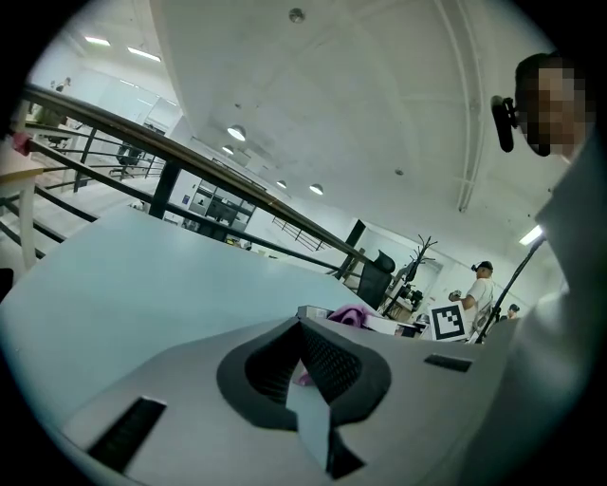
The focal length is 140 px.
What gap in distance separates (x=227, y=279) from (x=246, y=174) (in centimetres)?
692.9

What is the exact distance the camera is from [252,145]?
491.0 cm

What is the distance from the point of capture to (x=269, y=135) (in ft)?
13.09

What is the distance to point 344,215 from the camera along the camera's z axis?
5291mm

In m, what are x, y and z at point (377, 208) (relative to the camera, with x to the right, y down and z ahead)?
(2.437, -1.134, 4.351)

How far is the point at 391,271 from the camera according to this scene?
1.42 meters

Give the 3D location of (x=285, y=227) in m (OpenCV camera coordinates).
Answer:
(-0.819, -0.742, 6.828)

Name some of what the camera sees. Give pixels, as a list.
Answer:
- cloth [348, 312]

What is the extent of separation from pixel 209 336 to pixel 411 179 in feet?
14.62

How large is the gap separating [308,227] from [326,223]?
4.81 meters

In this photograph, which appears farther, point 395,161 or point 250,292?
point 395,161

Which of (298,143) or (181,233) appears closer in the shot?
(181,233)

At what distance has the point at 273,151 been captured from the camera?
484.0cm

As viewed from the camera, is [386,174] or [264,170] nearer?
[386,174]

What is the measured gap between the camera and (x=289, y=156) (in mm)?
4755

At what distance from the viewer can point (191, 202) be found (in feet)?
17.49

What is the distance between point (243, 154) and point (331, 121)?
4108mm

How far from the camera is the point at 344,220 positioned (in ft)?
17.23
